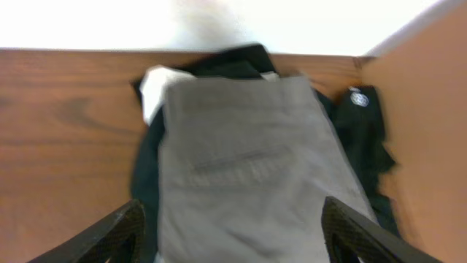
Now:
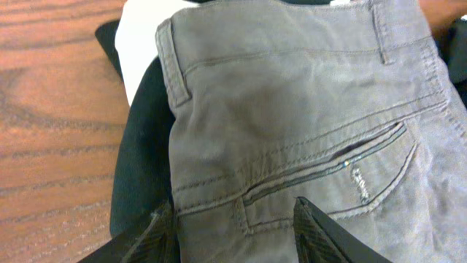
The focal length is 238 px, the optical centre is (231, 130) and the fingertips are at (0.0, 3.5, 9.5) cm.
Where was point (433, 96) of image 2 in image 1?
[313, 135]
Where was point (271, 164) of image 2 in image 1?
[208, 159]
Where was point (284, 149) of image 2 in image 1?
[217, 153]
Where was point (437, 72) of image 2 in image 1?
[316, 122]
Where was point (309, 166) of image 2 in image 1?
[229, 162]
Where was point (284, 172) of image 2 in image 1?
[215, 163]
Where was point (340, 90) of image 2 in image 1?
[256, 126]
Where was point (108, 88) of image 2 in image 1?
[134, 112]
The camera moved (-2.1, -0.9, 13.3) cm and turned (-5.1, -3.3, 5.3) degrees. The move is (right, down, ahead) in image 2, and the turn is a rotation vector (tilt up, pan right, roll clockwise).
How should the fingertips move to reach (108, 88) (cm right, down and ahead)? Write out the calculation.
Same point in image 1: (134, 112)
Lens distortion: small
Without the rotation = (134, 112) rotated by (5.1, 3.3, -5.3) degrees = (147, 99)
Parallax in x = 147 - 108 = 39 px
Pixels from centre = 147 - 231 = -84 px
Depth = (focal length · move right - pixels from centre · move ahead) / parallax = (238 · (-2.1) - (-84) · 13.3) / 39 = (-499.8 - (-1117.2)) / 39 = 617.4 / 39 = 15.8 cm
Right of the camera = (x - centre x) · depth / focal length = (108 - 231) · 15.8 / 238 = -8.2 cm
Down from the camera = (y - centre y) · depth / focal length = (88 - 130) · 15.8 / 238 = -2.8 cm
From the fingertips = (right, down, depth) - fingertips = (-8.2, -2.8, 15.8) - (0.0, 3.5, 9.5) = (-8.2, -6.3, 6.3) cm
If I closed now, would that point be between the fingertips? no
